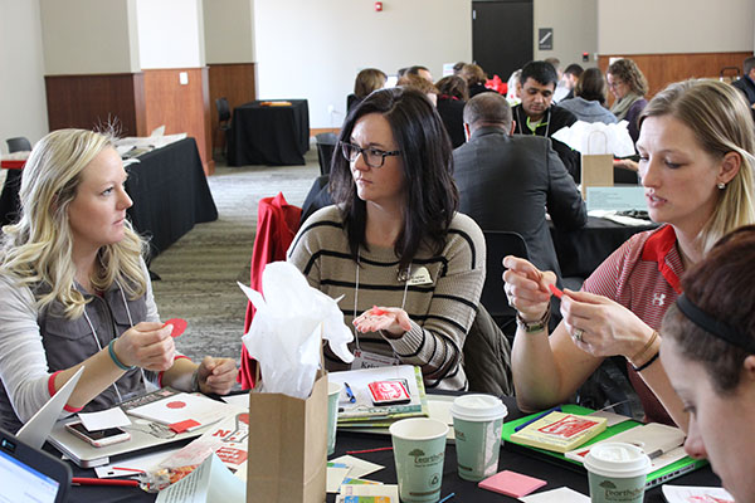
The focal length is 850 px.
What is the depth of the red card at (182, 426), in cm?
165.8
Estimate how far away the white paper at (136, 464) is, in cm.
151.7
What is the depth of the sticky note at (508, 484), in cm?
141.0
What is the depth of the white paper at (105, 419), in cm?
167.4
